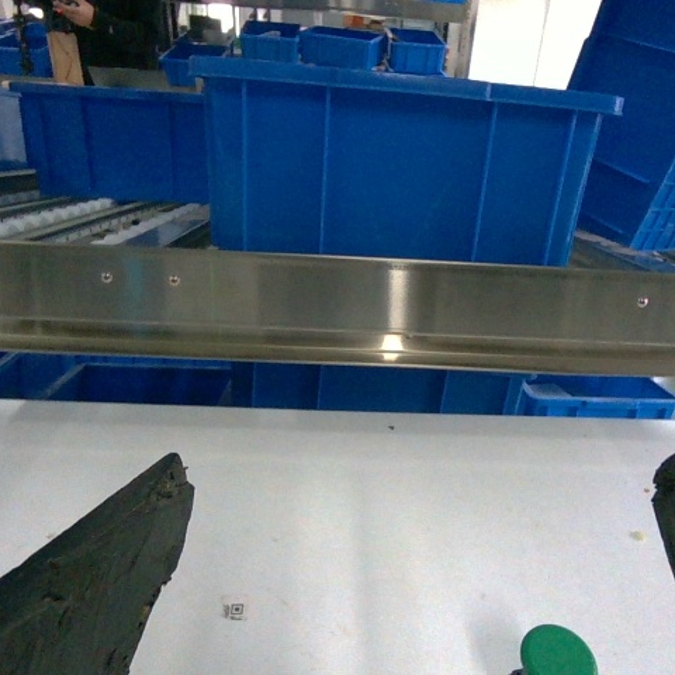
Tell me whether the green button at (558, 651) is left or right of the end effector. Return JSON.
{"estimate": "right"}
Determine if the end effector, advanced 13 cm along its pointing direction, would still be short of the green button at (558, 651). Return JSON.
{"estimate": false}
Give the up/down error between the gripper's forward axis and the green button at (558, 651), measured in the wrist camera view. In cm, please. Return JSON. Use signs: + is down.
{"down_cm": 22.2}
